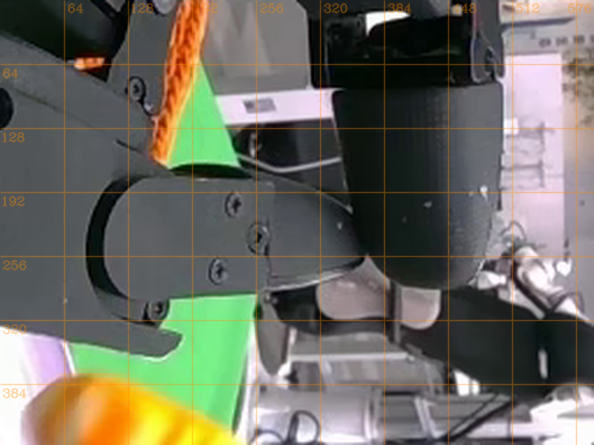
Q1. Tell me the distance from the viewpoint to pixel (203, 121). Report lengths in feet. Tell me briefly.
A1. 2.6ft, roughly.

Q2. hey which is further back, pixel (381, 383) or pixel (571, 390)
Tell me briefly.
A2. I think pixel (381, 383).

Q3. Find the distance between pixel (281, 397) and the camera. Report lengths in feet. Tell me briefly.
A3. I'd estimate 9.5ft.

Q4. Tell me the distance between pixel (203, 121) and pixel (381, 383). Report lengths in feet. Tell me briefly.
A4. They're about 7.4ft apart.

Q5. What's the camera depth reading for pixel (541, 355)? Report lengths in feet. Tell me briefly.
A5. Pixel (541, 355) sits about 7.4ft away.

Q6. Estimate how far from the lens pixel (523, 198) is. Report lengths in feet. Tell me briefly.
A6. Maybe 19.0ft.

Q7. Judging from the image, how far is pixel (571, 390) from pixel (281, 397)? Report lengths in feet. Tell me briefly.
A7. I'd say 3.3ft.

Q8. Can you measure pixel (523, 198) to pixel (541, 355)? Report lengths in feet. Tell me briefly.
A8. They're about 12.1ft apart.

